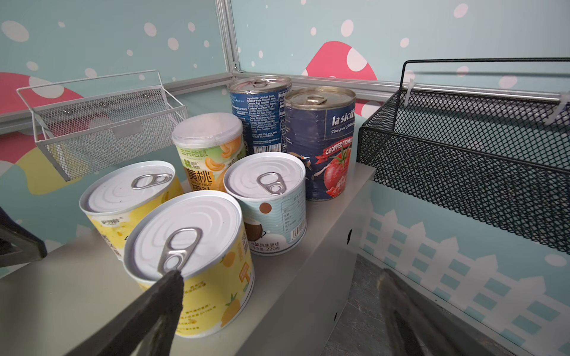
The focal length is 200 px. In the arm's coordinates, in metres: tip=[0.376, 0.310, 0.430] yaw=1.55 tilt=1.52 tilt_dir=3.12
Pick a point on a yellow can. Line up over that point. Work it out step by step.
Yellow can: pixel (117, 200)
Spot straight below the gripper: (282, 351)
Offset right in the image ~ -0.135 m
Offset up in the image ~ 0.079 m
Image right, in the arm's axes = (cos(yaw), sin(yaw)) = (cos(1.55), sin(1.55)) = (0.021, 1.000)
Image up, in the arm's axes = (-sin(yaw), cos(yaw)) = (-1.000, 0.021)
Move = offset right * image right + offset up * image up = -0.135 * (0.021, 1.000) + 0.079 * (-1.000, 0.021) = (-0.082, -0.133) m
Goal = tip + move = (0.376, 0.310) + (-0.082, -0.133) = (0.294, 0.177) m
Length of the move = sqrt((-0.082)**2 + (-0.133)**2) = 0.156 m
Lined up already (within 0.02 m)? 0.156 >= 0.02, so no
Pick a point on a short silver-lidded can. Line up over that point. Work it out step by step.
Short silver-lidded can: pixel (264, 179)
Spot straight below the gripper: (282, 351)
Offset right in the image ~ -0.012 m
Offset up in the image ~ 0.094 m
Image right, in the arm's axes = (cos(yaw), sin(yaw)) = (cos(1.55), sin(1.55)) = (0.021, 1.000)
Image up, in the arm's axes = (-sin(yaw), cos(yaw)) = (-1.000, 0.021)
Move = offset right * image right + offset up * image up = -0.012 * (0.021, 1.000) + 0.094 * (-1.000, 0.021) = (-0.094, -0.010) m
Goal = tip + move = (0.376, 0.310) + (-0.094, -0.010) = (0.282, 0.300) m
Length of the move = sqrt((-0.094)**2 + (-0.010)**2) = 0.095 m
Lined up already (within 0.02 m)? 0.095 >= 0.02, so no
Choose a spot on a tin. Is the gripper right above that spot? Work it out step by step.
Tin: pixel (319, 109)
Spot straight below the gripper: (282, 351)
Offset right in the image ~ 0.040 m
Offset up in the image ~ 0.126 m
Image right, in the arm's axes = (cos(yaw), sin(yaw)) = (cos(1.55), sin(1.55)) = (0.021, 1.000)
Image up, in the arm's axes = (-sin(yaw), cos(yaw)) = (-1.000, 0.021)
Move = offset right * image right + offset up * image up = 0.040 * (0.021, 1.000) + 0.126 * (-1.000, 0.021) = (-0.125, 0.043) m
Goal = tip + move = (0.376, 0.310) + (-0.125, 0.043) = (0.251, 0.353) m
Length of the move = sqrt((-0.125)**2 + 0.043**2) = 0.132 m
Lined up (within 0.02 m)? 0.132 >= 0.02, so no
